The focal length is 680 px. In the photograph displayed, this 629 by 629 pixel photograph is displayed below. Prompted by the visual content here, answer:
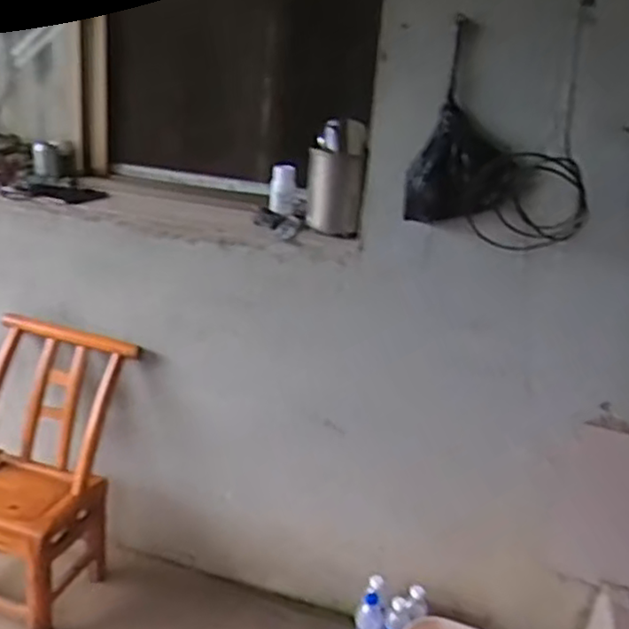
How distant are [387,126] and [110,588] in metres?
1.474

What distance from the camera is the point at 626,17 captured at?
3.880 feet

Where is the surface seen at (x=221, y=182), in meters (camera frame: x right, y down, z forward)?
(-0.271, -0.382, 1.972)

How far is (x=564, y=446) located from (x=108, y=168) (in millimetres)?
1507

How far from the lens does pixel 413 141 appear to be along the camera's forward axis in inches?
58.50

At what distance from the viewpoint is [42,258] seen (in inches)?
74.29

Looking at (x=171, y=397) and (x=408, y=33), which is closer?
(x=408, y=33)

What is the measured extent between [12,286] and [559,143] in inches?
59.28

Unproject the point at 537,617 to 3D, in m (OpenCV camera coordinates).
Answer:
(0.602, 0.817, 1.828)

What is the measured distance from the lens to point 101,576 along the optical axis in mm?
1943

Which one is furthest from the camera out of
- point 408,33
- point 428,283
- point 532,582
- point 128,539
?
point 128,539

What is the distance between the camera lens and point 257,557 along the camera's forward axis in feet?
6.580

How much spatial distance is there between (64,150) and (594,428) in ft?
5.456

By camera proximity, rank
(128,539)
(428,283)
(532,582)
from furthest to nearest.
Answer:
1. (128,539)
2. (532,582)
3. (428,283)

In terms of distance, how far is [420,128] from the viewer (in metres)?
1.468

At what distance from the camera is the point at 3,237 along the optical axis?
1.916m

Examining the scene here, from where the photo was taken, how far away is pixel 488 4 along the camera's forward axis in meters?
1.371

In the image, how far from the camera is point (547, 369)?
1558 millimetres

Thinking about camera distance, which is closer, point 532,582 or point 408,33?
point 408,33

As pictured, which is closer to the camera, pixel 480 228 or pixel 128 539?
pixel 480 228

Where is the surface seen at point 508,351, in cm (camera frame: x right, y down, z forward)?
(45.4, 8.6, 158.6)

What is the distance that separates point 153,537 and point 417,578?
78.4 cm

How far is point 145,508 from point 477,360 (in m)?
1.069
